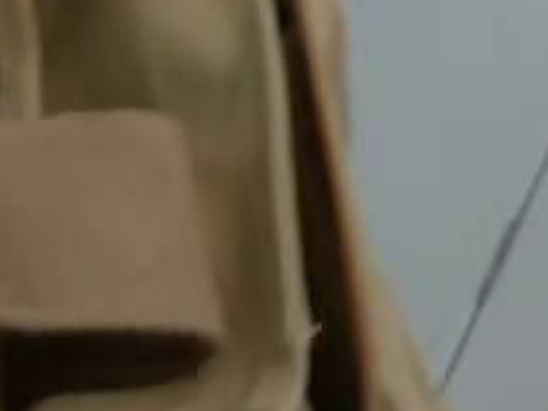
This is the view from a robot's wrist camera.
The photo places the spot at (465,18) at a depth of 648 millimeters.
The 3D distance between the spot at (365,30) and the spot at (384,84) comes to 39 millimeters.
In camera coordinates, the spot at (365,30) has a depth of 683 millimeters.
